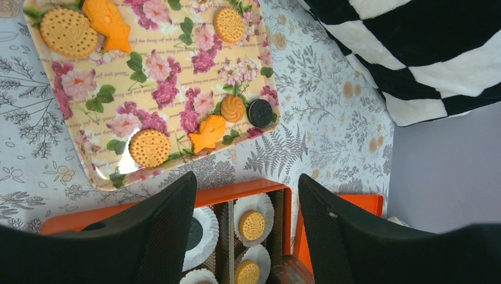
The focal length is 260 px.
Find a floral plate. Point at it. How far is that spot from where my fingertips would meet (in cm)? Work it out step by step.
Where the fingertips would meet: at (248, 176), depth ≈ 14.9 cm
Floral plate: at (157, 88), depth ≈ 32.4 cm
Ahead = object depth − fingertip depth = 32.4 − 14.9 = 17.5 cm
Right of the fingertips ≈ -11.9 cm
Down from the fingertips ≈ -9.1 cm
Distance = √(ahead² + right² + down²) = √(17.5² + (-11.9)² + (-9.1)²) = 23.0 cm
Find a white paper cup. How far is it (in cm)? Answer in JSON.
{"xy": [256, 202], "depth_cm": 43.0}
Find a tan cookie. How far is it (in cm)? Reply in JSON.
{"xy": [68, 34], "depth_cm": 25.8}
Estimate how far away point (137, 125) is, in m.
0.314
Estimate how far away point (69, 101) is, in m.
0.271
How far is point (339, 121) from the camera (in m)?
0.570
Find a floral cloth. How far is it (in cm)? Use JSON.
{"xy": [329, 143], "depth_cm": 55.5}
